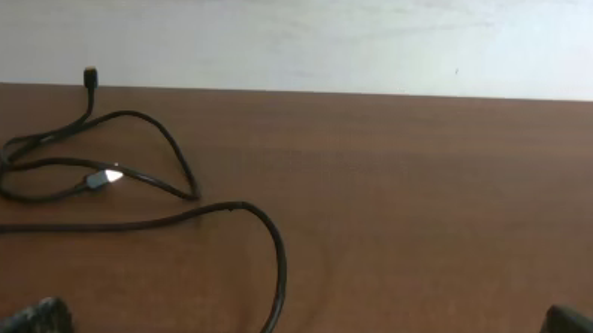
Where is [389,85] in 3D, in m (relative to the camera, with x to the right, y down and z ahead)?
(0.119, -0.103, 0.617)

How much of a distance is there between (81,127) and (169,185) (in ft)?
0.549

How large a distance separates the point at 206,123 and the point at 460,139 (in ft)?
0.924

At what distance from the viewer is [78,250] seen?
0.372 metres

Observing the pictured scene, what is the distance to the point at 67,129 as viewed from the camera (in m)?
0.541

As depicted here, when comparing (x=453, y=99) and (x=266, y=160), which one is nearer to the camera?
(x=266, y=160)

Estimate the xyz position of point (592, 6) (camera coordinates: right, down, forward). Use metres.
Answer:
(0.345, -0.186, 0.544)

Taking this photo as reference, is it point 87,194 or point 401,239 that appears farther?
point 87,194

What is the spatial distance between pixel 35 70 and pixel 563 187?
649 millimetres

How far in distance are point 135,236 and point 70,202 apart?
3.28 inches

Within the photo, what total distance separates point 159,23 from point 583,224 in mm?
511

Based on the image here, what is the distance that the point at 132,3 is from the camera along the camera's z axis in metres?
0.594

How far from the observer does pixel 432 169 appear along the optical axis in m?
0.465

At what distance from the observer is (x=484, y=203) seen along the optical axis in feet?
1.365

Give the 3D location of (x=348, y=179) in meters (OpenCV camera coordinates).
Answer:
(0.049, 0.012, 0.451)

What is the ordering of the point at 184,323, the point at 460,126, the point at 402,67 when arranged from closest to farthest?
the point at 184,323 < the point at 460,126 < the point at 402,67

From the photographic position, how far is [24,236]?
387mm

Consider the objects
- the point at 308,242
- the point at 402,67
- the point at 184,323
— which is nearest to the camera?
the point at 184,323

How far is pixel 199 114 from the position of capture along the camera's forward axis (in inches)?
22.59

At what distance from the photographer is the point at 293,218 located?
403 mm

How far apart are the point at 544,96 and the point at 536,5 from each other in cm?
11.8

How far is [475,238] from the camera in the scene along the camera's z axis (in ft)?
1.237

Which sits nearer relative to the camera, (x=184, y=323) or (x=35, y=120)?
(x=184, y=323)
